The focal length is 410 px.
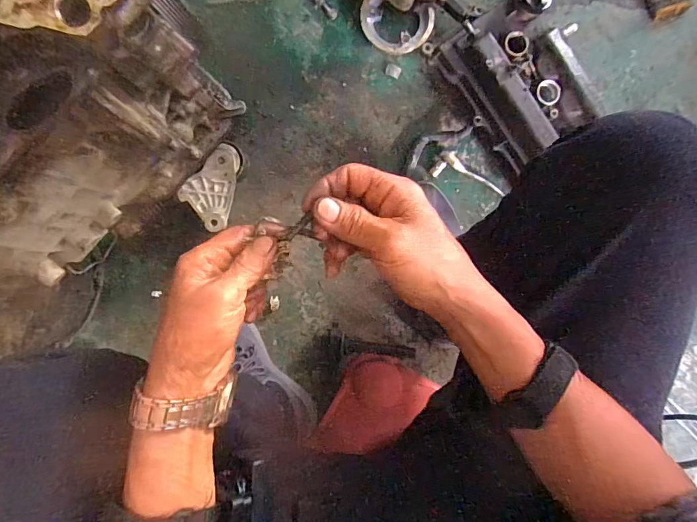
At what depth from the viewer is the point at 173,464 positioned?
10.59 inches

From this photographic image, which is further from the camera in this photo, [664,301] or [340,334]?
[340,334]

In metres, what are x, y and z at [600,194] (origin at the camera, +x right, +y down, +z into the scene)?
(0.210, -0.056, 0.346)

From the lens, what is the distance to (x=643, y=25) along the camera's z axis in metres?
0.661

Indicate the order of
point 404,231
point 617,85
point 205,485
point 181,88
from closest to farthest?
point 404,231, point 205,485, point 181,88, point 617,85

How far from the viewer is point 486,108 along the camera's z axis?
0.618 metres

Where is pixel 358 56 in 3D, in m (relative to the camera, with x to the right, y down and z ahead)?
(0.015, -0.342, 0.666)

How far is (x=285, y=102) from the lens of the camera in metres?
0.667

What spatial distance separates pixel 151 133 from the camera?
0.353m

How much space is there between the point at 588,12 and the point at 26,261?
881 millimetres

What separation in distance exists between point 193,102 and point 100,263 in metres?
0.317

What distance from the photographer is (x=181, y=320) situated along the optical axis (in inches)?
10.17

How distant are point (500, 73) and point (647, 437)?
18.57 inches

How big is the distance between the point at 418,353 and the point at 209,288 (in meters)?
0.441

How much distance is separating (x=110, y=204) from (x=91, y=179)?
55mm

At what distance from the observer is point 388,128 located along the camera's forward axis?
0.688 m

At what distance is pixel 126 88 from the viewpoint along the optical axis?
342 millimetres

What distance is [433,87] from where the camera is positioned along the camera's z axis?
0.662 m

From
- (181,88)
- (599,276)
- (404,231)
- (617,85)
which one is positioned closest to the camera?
(404,231)

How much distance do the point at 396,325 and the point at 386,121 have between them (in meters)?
0.337

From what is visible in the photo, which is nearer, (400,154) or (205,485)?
(205,485)

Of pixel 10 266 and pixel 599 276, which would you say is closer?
pixel 599 276

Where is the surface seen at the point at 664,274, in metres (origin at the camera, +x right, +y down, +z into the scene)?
(0.228, 0.009, 0.305)
